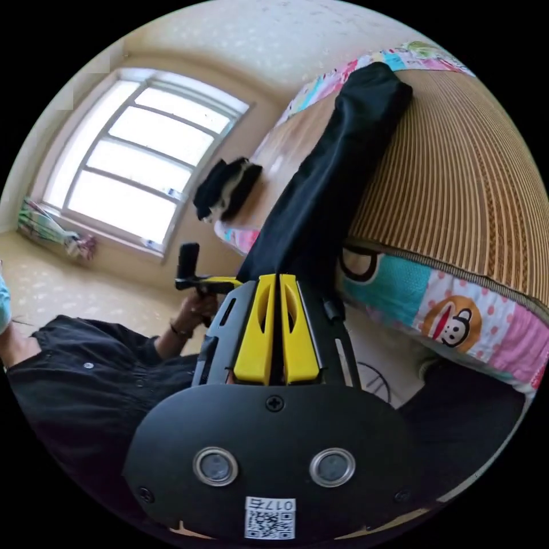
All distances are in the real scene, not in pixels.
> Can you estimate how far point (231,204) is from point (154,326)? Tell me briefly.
111.5 centimeters
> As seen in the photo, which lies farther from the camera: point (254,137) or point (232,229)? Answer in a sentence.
Point (254,137) is deeper.
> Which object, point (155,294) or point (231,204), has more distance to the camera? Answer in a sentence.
Point (155,294) is more distant.
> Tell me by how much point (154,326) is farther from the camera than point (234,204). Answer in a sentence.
It's 36.5 centimeters deeper.
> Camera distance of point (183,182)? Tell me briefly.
Approximately 136.2 centimeters.
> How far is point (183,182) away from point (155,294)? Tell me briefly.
Looks like 123.6 centimeters.
